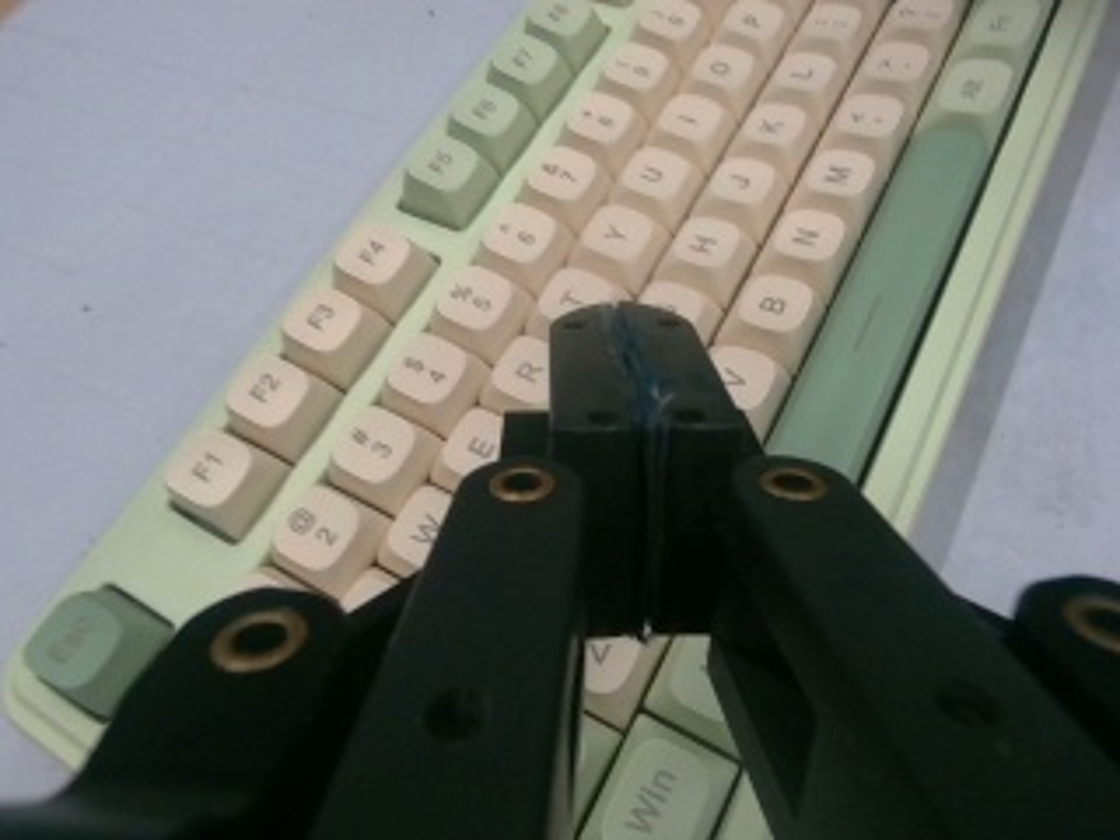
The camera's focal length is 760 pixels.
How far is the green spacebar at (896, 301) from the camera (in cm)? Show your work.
Real size ≈ 1.7 cm
Endpoints: (847, 280), (927, 315)
Apparent size = √((927 - 847)² + (315 - 280)²) = 87 px
Depth = focal length · real size / apparent size = 760 · 1.7 / 87 = 14.9 cm
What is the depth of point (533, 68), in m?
0.19
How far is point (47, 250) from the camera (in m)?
0.25
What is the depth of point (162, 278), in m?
0.23
